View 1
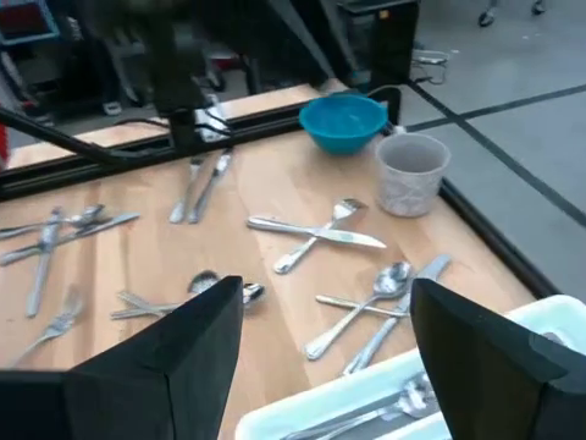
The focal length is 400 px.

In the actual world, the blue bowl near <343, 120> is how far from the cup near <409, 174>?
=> It comes to 10.3 in.
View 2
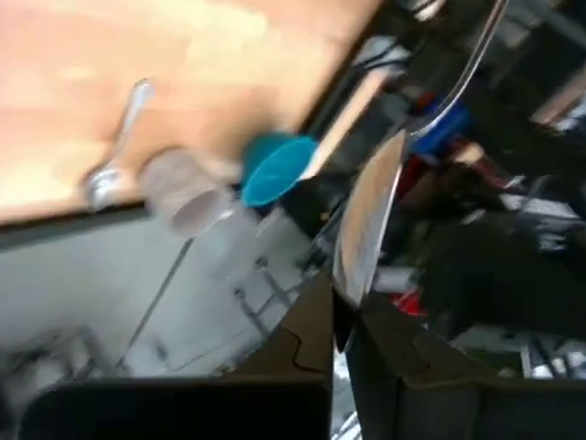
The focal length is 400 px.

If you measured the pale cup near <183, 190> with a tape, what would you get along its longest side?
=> It comes to about 5.0 in.
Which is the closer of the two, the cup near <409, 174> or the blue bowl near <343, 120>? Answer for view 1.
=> It looks like the cup is nearer.
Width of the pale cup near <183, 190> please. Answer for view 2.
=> Close to 3.5 in.
